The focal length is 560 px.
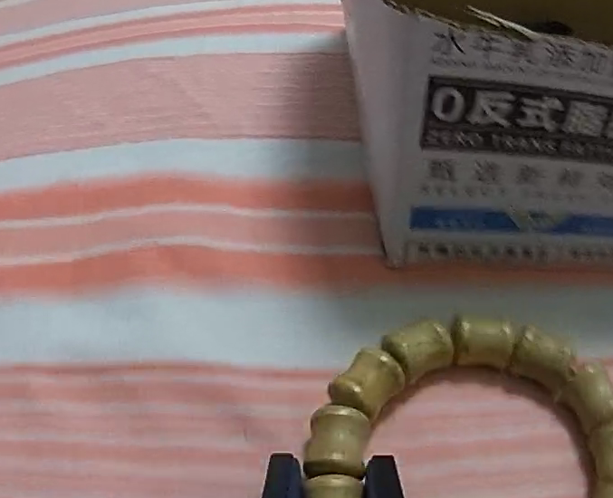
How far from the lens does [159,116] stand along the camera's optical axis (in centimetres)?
23.8

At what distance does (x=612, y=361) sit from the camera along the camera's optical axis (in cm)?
14.3

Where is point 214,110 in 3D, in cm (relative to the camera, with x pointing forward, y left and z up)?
(23.9, 4.0, 6.2)

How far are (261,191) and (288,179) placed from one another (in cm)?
1.1

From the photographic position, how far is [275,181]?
0.657ft

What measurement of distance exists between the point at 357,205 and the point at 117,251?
0.08m

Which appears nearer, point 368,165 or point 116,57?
point 368,165

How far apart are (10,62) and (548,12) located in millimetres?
328

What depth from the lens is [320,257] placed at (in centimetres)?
17.2

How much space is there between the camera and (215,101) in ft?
0.80

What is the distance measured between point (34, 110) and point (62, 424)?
183 mm

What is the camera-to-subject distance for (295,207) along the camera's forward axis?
0.19m

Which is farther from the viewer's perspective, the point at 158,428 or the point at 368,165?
the point at 368,165

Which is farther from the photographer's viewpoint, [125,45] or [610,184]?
[125,45]

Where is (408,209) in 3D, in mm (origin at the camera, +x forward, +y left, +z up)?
(155, -28, 11)

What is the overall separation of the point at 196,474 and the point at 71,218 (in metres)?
0.11

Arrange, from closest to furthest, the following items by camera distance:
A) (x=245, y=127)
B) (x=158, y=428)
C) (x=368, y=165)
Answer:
(x=158, y=428)
(x=368, y=165)
(x=245, y=127)

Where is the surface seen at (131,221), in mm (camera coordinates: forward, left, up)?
(187, 60, 11)

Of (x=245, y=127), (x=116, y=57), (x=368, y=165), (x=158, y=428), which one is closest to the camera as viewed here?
(x=158, y=428)

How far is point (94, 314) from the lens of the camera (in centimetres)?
15.8

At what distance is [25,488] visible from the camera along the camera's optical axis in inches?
4.66

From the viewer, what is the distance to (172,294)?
16.3 cm

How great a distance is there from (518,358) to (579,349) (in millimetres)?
25
